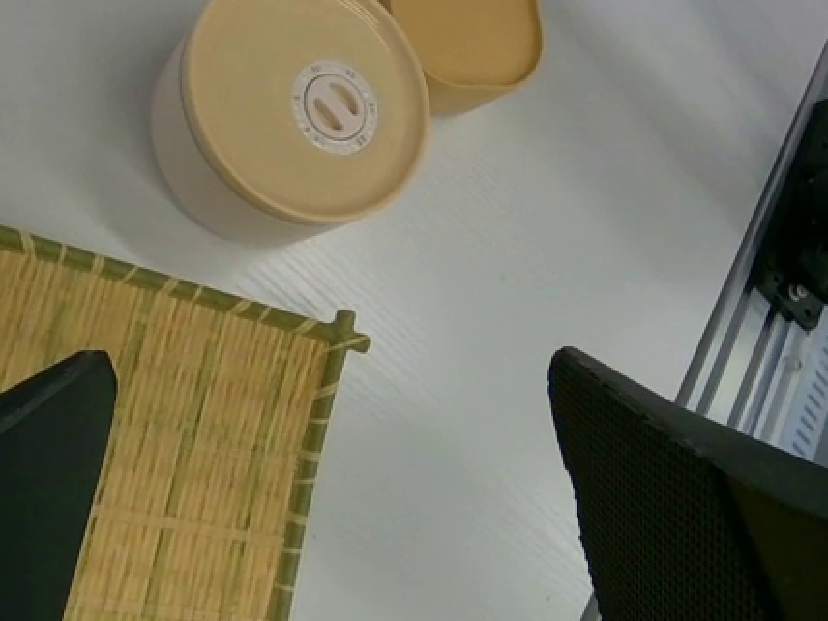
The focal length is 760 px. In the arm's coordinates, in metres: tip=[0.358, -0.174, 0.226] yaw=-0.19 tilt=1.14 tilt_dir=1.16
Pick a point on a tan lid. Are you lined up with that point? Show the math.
Tan lid: pixel (300, 97)
Where the gripper would land if it went straight down: (129, 408)
Error right in the image ≈ 0.054 m
Error up in the image ≈ 0.128 m
Image right, in the arm's axes = (cos(yaw), sin(yaw)) = (cos(-0.19), sin(-0.19)) = (0.982, -0.189)
Image up, in the arm's axes = (-sin(yaw), cos(yaw)) = (0.189, 0.982)
Move = error right * image right + error up * image up = 0.054 * (0.982, -0.189) + 0.128 * (0.189, 0.982) = (0.077, 0.115) m
Target = tip + move = (0.358, -0.174) + (0.077, 0.115) = (0.435, -0.059) m
Distance to move = sqrt(0.077^2 + 0.115^2) = 0.138 m
Lined up (within 0.02 m)? 0.138 >= 0.02, so no
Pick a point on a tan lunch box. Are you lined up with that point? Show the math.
Tan lunch box: pixel (465, 0)
Where the gripper would land if it went straight down: (129, 408)
Error right in the image ≈ 0.157 m
Error up in the image ≈ 0.214 m
Image right, in the arm's axes = (cos(yaw), sin(yaw)) = (cos(-0.19), sin(-0.19)) = (0.982, -0.189)
Image up, in the arm's axes = (-sin(yaw), cos(yaw)) = (0.189, 0.982)
Move = error right * image right + error up * image up = 0.157 * (0.982, -0.189) + 0.214 * (0.189, 0.982) = (0.195, 0.180) m
Target = tip + move = (0.358, -0.174) + (0.195, 0.180) = (0.553, 0.006) m
Distance to move = sqrt(0.195^2 + 0.180^2) = 0.265 m
Lined up (within 0.02 m)? 0.265 >= 0.02, so no
